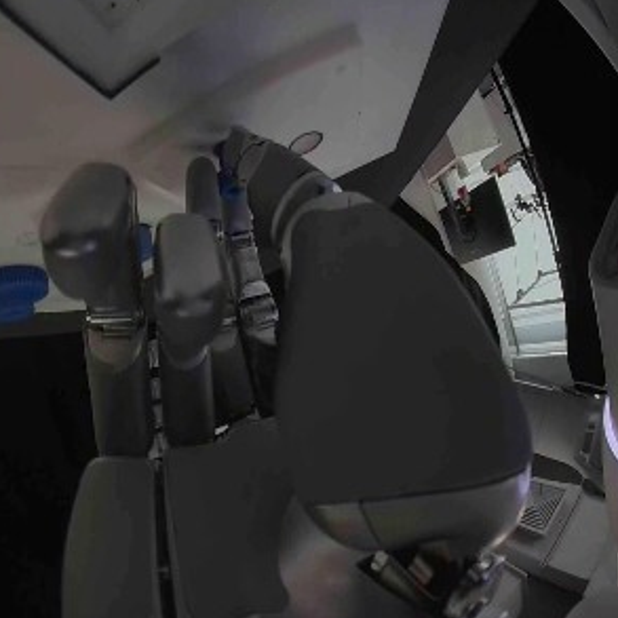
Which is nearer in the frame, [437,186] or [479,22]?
[479,22]

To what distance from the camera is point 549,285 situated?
2.970 metres

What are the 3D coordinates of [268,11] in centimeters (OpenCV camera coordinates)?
(-1.3, -7.6, 7.0)

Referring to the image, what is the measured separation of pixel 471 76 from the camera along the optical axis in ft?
0.557

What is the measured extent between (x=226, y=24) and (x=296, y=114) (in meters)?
0.062

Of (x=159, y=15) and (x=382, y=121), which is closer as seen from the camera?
(x=159, y=15)

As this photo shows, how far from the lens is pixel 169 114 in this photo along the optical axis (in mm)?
94

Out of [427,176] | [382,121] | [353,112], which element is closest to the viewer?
[353,112]

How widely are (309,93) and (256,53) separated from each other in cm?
3.7

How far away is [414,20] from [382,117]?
3.17 inches

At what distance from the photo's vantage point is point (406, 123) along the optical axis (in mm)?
205

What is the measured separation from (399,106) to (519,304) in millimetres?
4387

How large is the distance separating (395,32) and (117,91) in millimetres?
116

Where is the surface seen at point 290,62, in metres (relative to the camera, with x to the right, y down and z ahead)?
(-0.007, -0.076, 0.092)

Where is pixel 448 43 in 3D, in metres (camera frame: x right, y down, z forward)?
(0.082, -0.118, 0.120)

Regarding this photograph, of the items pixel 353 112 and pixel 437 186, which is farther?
pixel 437 186

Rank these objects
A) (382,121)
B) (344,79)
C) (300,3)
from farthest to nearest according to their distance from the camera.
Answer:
(382,121) > (344,79) > (300,3)

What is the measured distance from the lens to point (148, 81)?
0.075m

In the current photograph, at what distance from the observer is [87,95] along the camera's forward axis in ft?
0.217

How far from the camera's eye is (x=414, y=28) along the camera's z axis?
3.97 inches

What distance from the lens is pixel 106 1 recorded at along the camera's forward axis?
3.3 cm

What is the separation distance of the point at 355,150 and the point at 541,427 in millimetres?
481

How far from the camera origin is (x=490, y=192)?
146.9 centimetres
